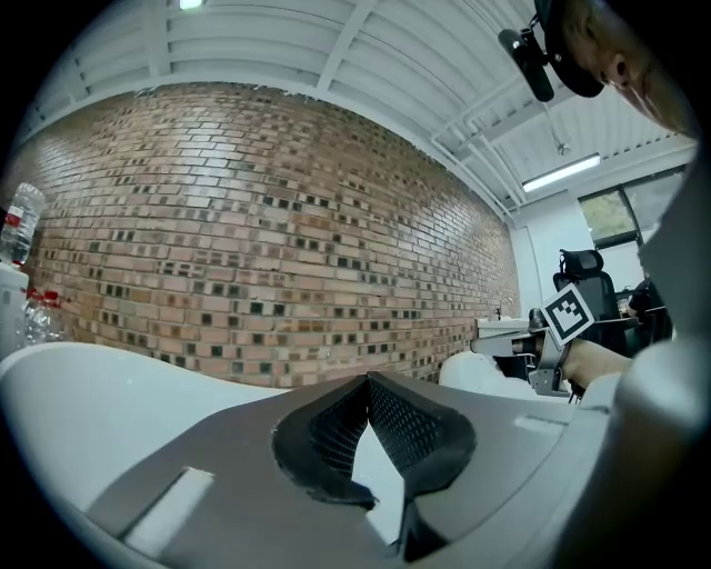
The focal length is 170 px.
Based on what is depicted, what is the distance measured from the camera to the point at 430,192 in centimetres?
121.6

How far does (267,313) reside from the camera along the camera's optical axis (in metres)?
0.611

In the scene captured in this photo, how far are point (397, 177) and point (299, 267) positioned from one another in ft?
3.106

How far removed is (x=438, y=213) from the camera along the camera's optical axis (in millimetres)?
1214

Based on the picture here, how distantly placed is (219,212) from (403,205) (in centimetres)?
103.8

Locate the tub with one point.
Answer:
(78, 390)

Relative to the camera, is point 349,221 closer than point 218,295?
No

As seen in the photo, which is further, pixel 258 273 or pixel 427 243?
pixel 427 243

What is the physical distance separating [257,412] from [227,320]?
0.663 meters

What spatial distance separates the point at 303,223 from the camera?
722 millimetres

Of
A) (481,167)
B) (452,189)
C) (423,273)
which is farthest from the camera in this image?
(481,167)

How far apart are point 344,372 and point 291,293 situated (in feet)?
1.405

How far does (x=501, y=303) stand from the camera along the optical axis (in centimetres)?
157.6

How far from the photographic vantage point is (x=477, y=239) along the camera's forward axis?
4.895 feet

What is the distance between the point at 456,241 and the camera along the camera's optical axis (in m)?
1.271

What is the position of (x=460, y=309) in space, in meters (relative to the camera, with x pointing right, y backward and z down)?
(0.801, -1.175, 0.189)

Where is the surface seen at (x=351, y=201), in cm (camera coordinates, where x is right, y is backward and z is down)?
(-3.0, -85.3, -45.3)

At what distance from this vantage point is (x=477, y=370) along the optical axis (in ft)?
2.675
